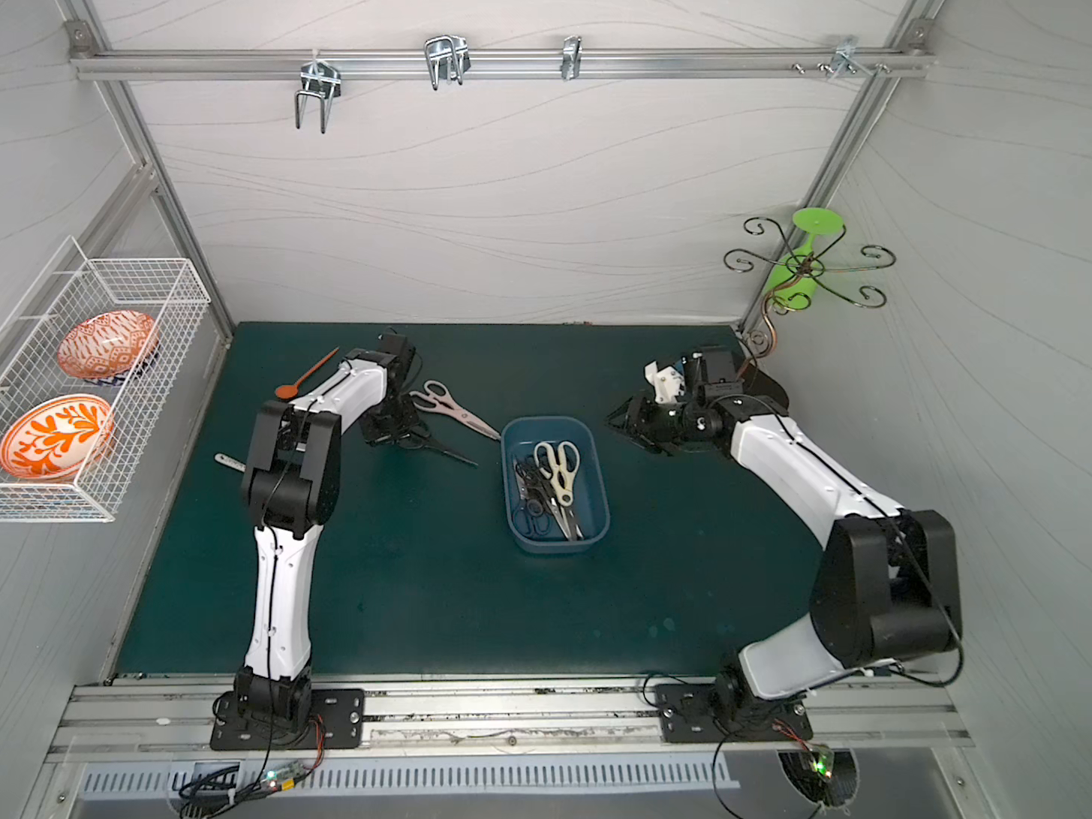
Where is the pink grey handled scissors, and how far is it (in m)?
(434, 395), 1.112 m
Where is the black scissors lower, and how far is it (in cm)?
(548, 499), 94.3 cm
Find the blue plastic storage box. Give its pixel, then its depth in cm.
(555, 486), 96.2 cm
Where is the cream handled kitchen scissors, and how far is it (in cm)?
(559, 465), 98.2 cm
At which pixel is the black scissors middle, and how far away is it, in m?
(417, 435), 1.052 m
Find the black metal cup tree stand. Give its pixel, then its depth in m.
(801, 273), 0.880 m
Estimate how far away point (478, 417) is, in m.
1.071
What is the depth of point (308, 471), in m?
0.594
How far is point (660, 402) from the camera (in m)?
0.811
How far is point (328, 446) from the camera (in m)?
0.591
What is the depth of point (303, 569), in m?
0.638
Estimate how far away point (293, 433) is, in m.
0.637
